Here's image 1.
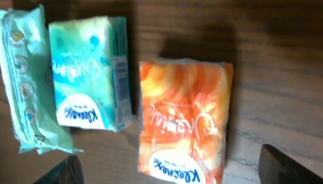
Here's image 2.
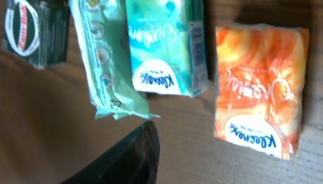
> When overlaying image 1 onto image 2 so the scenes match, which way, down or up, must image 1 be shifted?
Up.
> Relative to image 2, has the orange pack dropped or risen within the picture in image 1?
Dropped.
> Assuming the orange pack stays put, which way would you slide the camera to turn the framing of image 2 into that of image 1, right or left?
Right.
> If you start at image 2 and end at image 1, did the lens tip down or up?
Up.
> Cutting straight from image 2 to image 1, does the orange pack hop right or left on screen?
Left.
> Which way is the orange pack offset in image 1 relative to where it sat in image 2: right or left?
Left.
